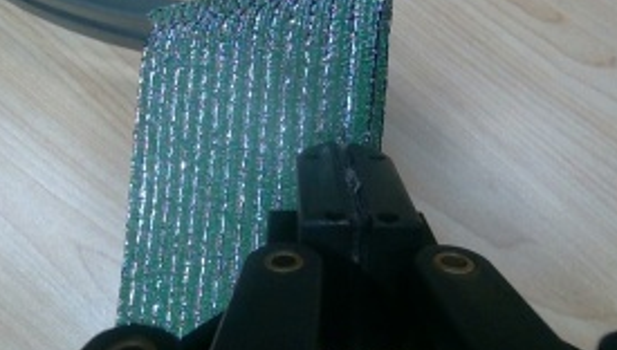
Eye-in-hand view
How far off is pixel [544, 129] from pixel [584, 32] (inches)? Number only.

2.1

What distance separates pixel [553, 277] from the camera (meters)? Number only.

0.226

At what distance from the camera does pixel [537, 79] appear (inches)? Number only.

9.3

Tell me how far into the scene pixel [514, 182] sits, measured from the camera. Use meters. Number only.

0.229

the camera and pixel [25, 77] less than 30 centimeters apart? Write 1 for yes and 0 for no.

1

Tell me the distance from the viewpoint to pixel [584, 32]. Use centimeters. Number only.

24.0

